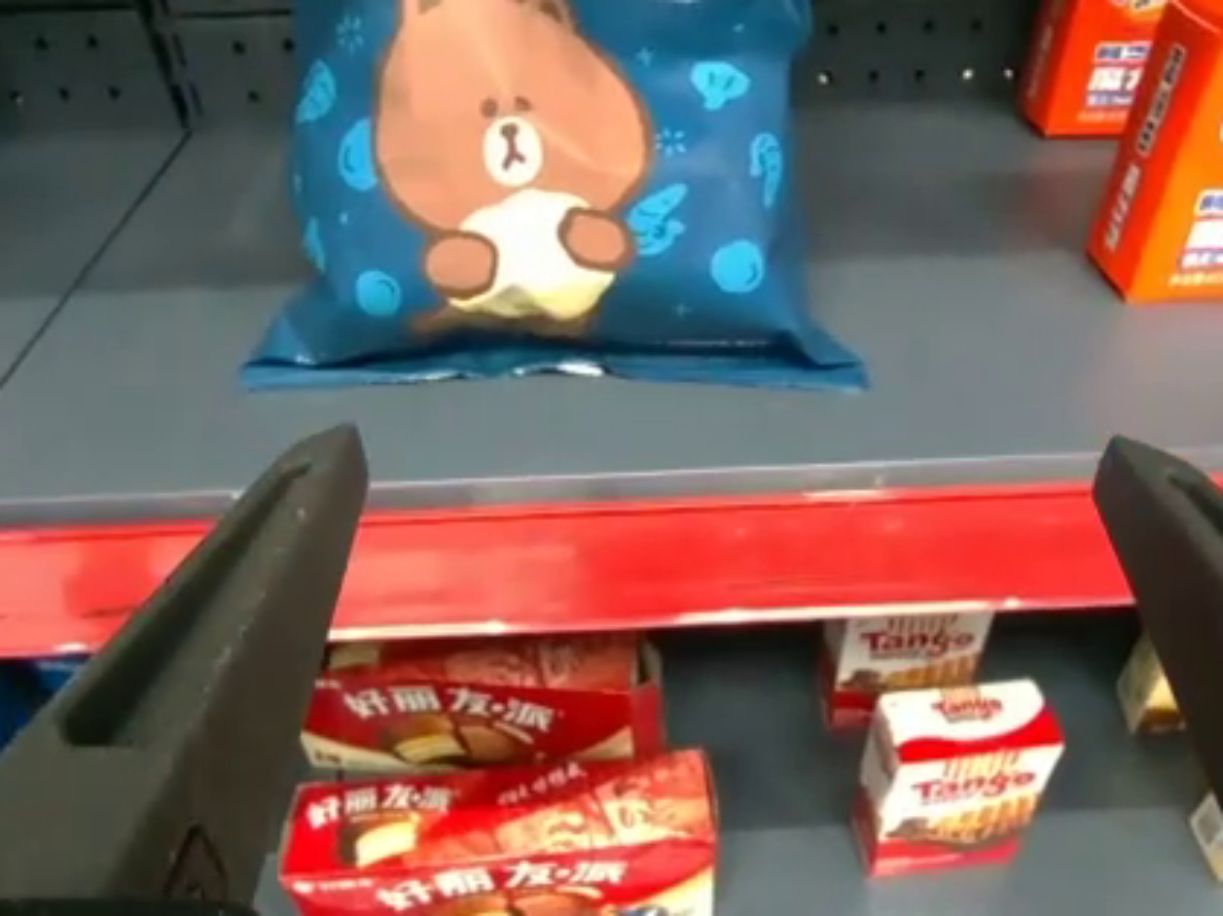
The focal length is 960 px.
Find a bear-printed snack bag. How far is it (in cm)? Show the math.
Position in the image: (541, 135)
Edges: (290, 176), (792, 176)
Size in the image = 792 - 290 = 502 px
True size ~ 14.6 cm
Distance from the camera = focal length * true size / size in the image = 960 * 14.6 / 502 = 27.9 cm
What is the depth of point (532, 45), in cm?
25.3
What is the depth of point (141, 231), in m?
0.380
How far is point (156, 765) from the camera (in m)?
0.074
